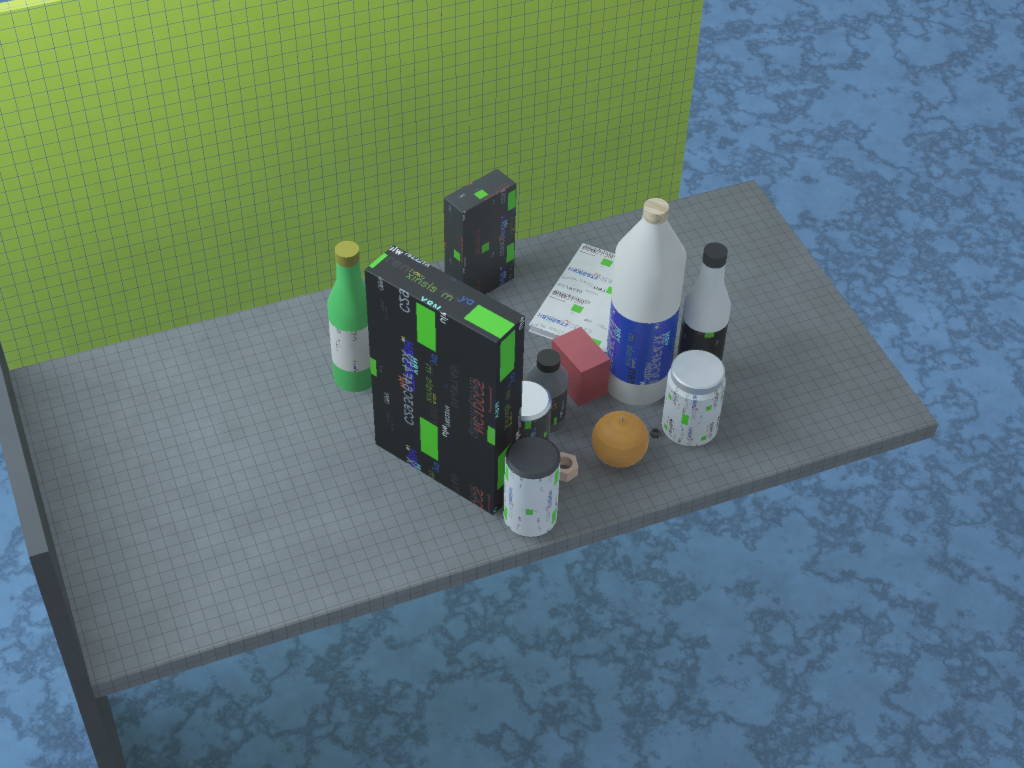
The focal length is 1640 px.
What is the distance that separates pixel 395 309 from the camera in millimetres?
1902

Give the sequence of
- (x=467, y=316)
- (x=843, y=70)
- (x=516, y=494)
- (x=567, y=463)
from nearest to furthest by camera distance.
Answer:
(x=467, y=316), (x=516, y=494), (x=567, y=463), (x=843, y=70)

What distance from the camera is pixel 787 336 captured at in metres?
2.268

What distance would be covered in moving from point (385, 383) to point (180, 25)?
0.589 metres

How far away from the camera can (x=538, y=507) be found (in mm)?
1979

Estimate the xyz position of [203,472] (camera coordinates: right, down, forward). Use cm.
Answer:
(-39.1, 11.2, 208.5)

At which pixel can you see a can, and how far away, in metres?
[531, 486], 1.948 metres

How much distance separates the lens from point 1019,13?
13.901ft

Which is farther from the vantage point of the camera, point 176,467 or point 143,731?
point 143,731

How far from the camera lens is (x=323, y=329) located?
225.9 cm

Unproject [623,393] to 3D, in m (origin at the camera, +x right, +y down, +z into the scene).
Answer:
(0.147, 0.013, 2.167)

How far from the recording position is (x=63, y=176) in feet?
7.547

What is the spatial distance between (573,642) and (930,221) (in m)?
1.402

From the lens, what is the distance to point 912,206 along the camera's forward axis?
372.2cm

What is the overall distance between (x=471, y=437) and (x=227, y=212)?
2.288 feet

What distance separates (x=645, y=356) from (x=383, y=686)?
1.007 meters

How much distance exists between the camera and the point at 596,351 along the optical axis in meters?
2.149

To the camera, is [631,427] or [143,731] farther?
[143,731]
